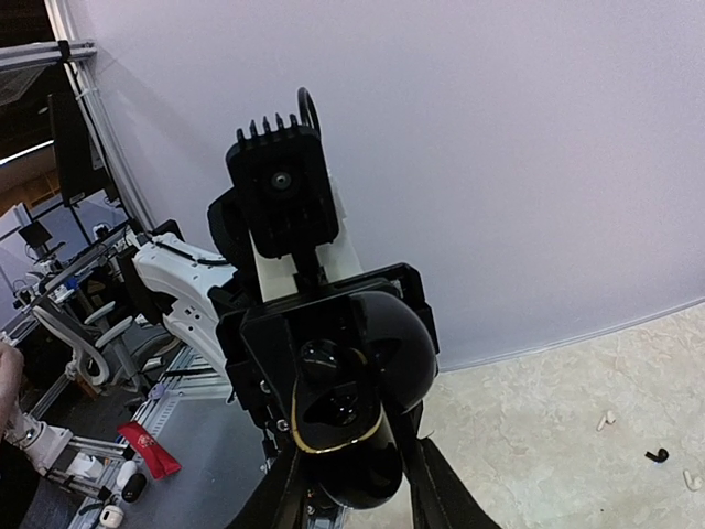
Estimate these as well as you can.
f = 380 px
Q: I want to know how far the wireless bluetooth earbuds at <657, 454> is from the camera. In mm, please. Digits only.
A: 315
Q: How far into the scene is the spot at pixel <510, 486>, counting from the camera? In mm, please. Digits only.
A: 380
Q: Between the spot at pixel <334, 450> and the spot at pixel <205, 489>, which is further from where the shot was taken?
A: spot at pixel <205, 489>
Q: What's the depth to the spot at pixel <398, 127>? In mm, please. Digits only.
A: 474
